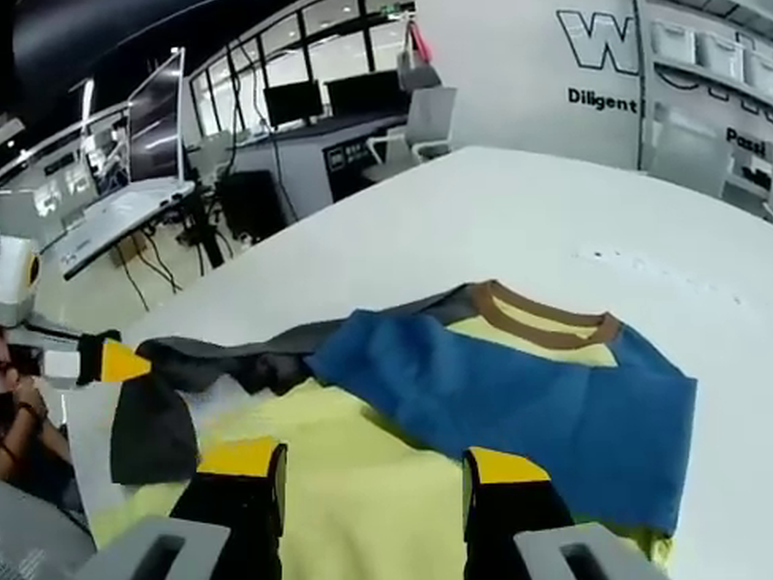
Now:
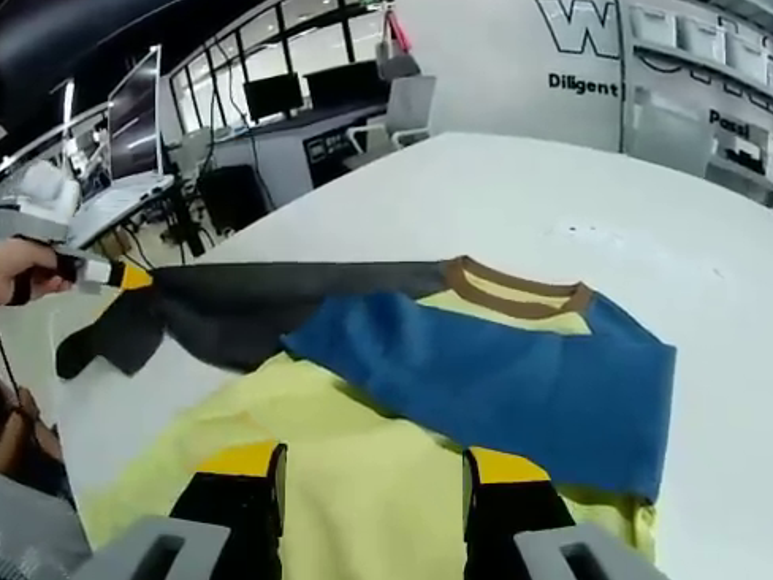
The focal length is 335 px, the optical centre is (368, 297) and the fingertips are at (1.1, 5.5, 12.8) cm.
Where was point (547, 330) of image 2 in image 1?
[574, 361]
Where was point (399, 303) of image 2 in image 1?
[430, 328]
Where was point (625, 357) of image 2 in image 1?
[648, 389]
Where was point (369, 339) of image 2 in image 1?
[398, 366]
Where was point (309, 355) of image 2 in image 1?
[337, 381]
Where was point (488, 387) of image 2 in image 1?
[516, 419]
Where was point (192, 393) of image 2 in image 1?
[214, 415]
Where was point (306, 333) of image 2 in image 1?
[332, 355]
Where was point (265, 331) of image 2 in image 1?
[289, 353]
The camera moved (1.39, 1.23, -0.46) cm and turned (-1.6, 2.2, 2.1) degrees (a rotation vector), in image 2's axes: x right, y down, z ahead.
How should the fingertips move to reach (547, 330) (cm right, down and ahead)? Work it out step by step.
Same point in image 1: (574, 361)
Lens distortion: too large to triangulate
Estimated depth ≈ 24.7 cm
Right of the camera ≈ 14.7 cm
Down from the camera ≈ 2.7 cm
Offset = (right, down, depth) − fingertips = (14.7, 2.7, 24.7) − (1.1, 5.5, 12.8) = (13.6, -2.8, 11.9) cm
Between the fingers? no
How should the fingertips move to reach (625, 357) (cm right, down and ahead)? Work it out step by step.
Same point in image 1: (648, 389)
Lens distortion: too large to triangulate
Estimated depth ≈ 20.3 cm
Right of the camera ≈ 20.2 cm
Down from the camera ≈ 4.7 cm
Offset = (right, down, depth) − fingertips = (20.2, 4.7, 20.3) − (1.1, 5.5, 12.8) = (19.1, -0.8, 7.5) cm
Between the fingers? no
